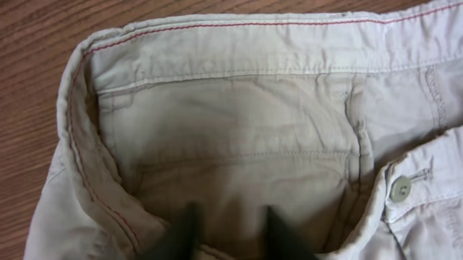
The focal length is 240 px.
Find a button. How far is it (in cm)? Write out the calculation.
Position in the image: (401, 191)
Opposite edges: (398, 201), (404, 176)
Apparent size = √((404 − 398)² + (201 − 176)²) = 26 px
True size ≈ 1.7 cm
Depth = focal length × true size ÷ apparent size = 240 × 1.7 ÷ 26 = 15.7 cm
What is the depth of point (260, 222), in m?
0.16
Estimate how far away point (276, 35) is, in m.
0.16
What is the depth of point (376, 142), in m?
0.16
